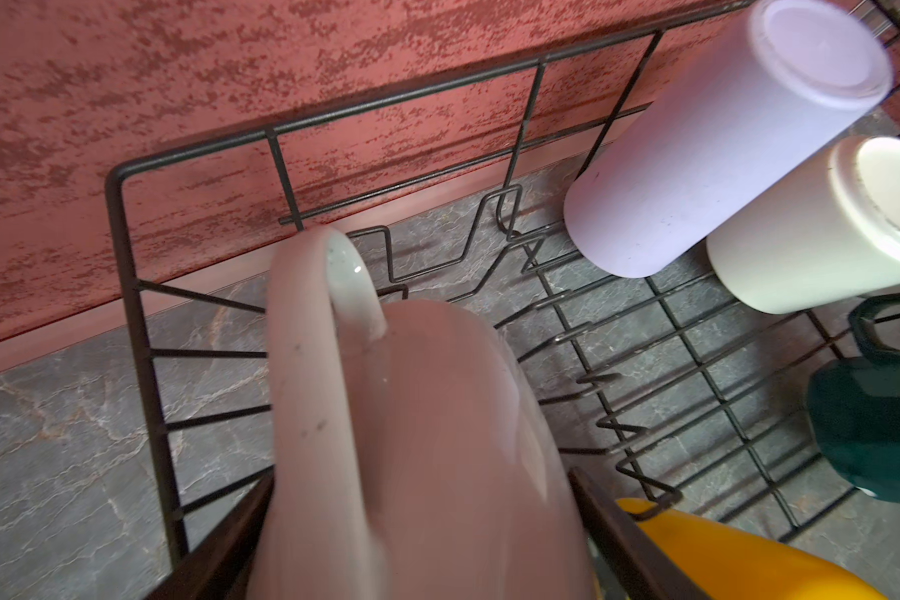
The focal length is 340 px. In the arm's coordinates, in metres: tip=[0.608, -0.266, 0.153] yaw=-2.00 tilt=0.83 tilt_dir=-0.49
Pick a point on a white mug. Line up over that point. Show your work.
White mug: pixel (809, 248)
Spot straight below the gripper: (403, 460)
Error right in the image ≈ 0.229 m
Error up in the image ≈ 0.105 m
Image right, in the arm's axes = (cos(yaw), sin(yaw)) = (cos(-2.00), sin(-2.00)) = (-0.416, -0.909)
Image up, in the arm's axes = (-sin(yaw), cos(yaw)) = (0.909, -0.416)
Move = error right * image right + error up * image up = 0.229 * (-0.416, -0.909) + 0.105 * (0.909, -0.416) = (0.000, -0.252) m
New position = tip + move = (0.608, -0.266) + (0.000, -0.252) = (0.608, -0.518) m
Length of the move = sqrt(0.000^2 + (-0.252)^2) = 0.252 m
Lined up before the move (within 0.02 m)? 0.252 >= 0.02, so no
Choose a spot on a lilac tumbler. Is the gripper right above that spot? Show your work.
Lilac tumbler: pixel (792, 71)
Spot straight below the gripper: (403, 460)
Error right in the image ≈ 0.145 m
Error up in the image ≈ 0.136 m
Image right, in the arm's axes = (cos(yaw), sin(yaw)) = (cos(-2.00), sin(-2.00)) = (-0.416, -0.909)
Image up, in the arm's axes = (-sin(yaw), cos(yaw)) = (0.909, -0.416)
Move = error right * image right + error up * image up = 0.145 * (-0.416, -0.909) + 0.136 * (0.909, -0.416) = (0.063, -0.188) m
New position = tip + move = (0.608, -0.266) + (0.063, -0.188) = (0.671, -0.454) m
Length of the move = sqrt(0.063^2 + (-0.188)^2) = 0.198 m
Lined up (within 0.02 m)? 0.198 >= 0.02, so no
